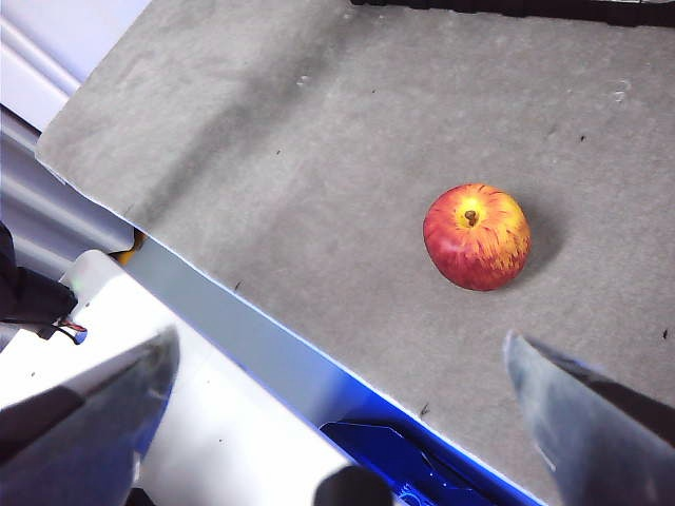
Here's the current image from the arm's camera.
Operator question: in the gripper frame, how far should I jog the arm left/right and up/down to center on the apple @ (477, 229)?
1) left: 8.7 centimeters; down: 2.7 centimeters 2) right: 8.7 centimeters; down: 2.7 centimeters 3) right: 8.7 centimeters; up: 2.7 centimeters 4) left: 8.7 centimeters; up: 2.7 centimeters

2

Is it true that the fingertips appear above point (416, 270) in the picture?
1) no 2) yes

1

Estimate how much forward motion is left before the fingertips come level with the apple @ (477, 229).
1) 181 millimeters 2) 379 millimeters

1

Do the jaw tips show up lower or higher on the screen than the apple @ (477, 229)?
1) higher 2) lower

2

